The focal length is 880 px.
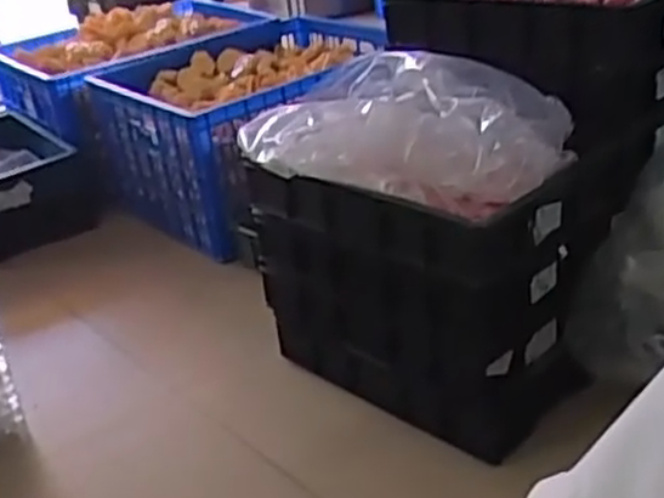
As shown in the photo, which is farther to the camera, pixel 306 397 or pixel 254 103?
pixel 254 103

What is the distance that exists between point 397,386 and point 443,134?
0.474 metres

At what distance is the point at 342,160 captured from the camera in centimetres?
153.9

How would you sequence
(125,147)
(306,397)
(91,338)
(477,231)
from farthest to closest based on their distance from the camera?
(125,147)
(91,338)
(306,397)
(477,231)

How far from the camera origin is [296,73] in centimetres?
282.8

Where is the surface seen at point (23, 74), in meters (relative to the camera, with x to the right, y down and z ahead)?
(-0.933, -0.528, 2.698)

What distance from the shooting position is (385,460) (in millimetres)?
1607

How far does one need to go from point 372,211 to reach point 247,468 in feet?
1.746

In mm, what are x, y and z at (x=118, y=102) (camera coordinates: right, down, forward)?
(-589, -404, 2450)

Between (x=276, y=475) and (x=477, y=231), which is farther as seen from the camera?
(x=276, y=475)

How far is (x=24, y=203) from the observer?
2.459m

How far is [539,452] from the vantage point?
1.568 m

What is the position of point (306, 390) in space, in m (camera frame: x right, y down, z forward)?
(-0.052, 0.287, 1.789)

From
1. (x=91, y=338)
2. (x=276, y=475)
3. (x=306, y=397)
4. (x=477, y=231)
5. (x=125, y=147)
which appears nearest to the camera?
(x=477, y=231)

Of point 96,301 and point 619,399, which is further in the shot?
point 96,301

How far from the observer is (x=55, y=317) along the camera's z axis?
2219 mm

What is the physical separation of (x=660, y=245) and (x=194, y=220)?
51.81 inches

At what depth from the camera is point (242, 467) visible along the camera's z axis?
1.644m

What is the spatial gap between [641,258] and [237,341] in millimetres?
908

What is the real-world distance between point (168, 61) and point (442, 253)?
166.4cm

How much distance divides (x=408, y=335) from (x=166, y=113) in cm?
101.9

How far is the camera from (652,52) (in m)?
1.664

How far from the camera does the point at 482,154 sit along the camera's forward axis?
1440mm
